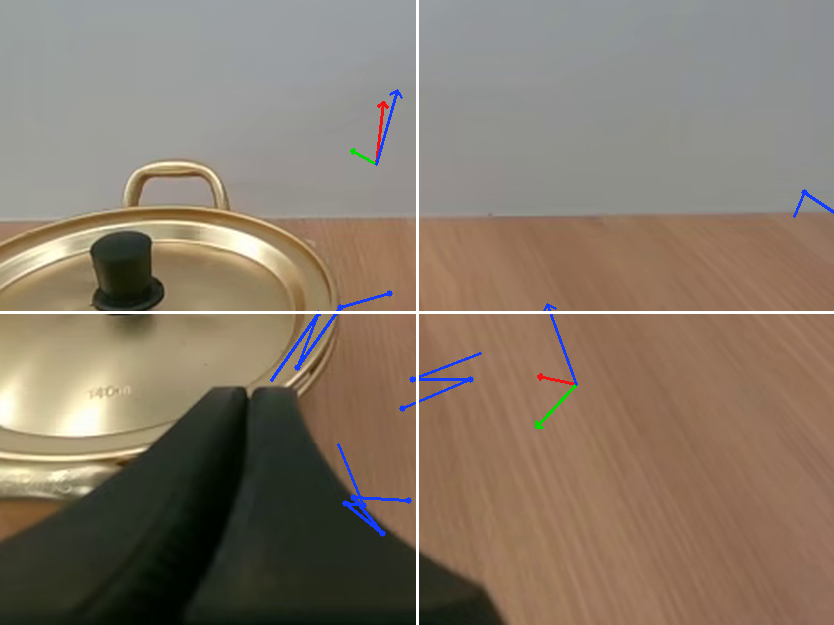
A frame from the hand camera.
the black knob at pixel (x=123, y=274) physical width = 2.0 centimeters.
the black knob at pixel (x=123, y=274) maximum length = 3.1 centimeters.
